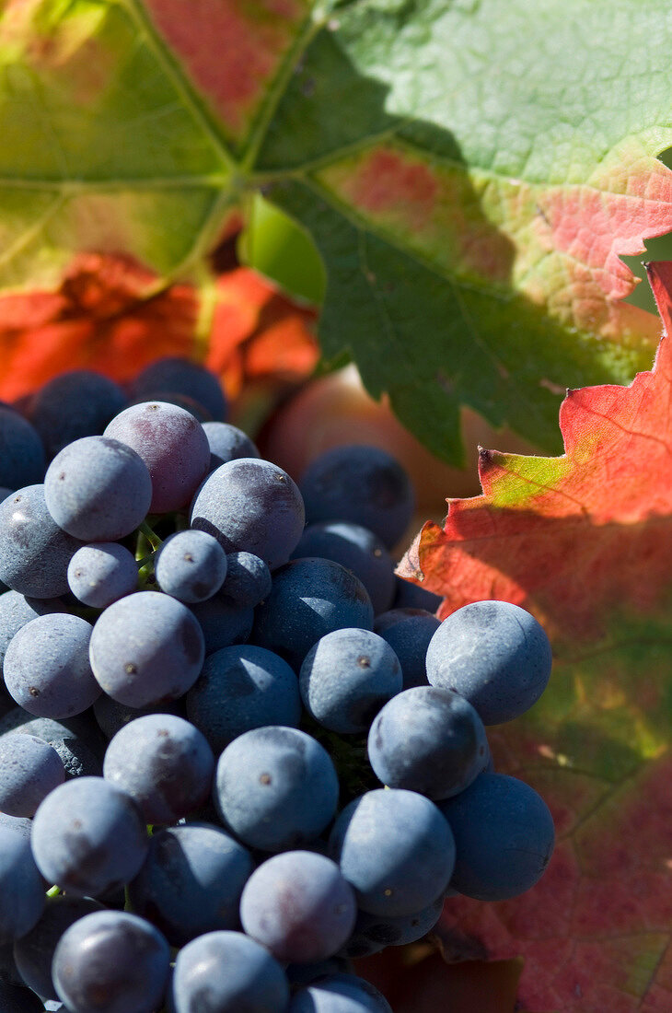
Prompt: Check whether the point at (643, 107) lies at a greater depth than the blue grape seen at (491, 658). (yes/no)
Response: yes

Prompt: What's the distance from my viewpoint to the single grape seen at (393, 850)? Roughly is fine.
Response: around 157 millimetres

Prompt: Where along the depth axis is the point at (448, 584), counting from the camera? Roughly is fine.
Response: around 208 millimetres

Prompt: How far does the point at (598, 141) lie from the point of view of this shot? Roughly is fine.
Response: around 228 millimetres

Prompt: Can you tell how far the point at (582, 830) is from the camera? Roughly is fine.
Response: around 213 millimetres

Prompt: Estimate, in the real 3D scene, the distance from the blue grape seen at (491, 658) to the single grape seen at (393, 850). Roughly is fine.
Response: around 28 millimetres

